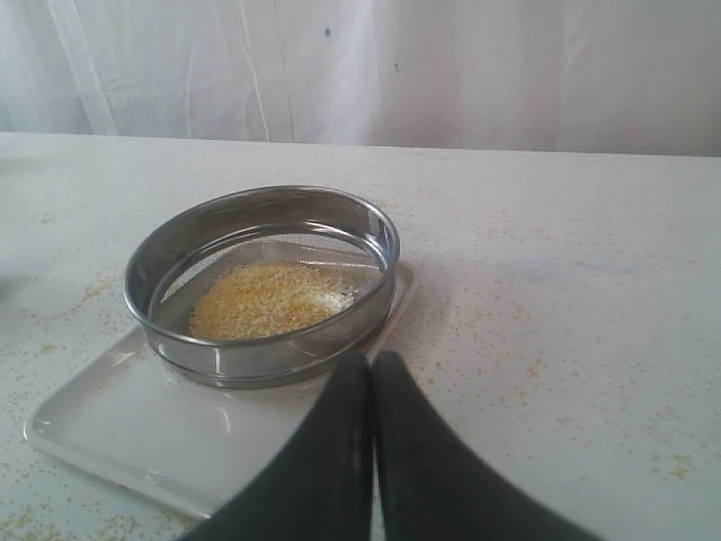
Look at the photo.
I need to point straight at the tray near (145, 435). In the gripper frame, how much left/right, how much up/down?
5.2in to the left and 6.2in down

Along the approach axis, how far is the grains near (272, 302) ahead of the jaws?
about 11.6in

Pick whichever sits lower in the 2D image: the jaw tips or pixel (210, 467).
pixel (210, 467)

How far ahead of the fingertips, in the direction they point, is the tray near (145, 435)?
about 7.3in

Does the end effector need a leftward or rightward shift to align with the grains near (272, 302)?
left

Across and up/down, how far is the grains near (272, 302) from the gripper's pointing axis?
2.6in to the left and 4.7in down

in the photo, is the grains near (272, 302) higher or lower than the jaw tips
higher

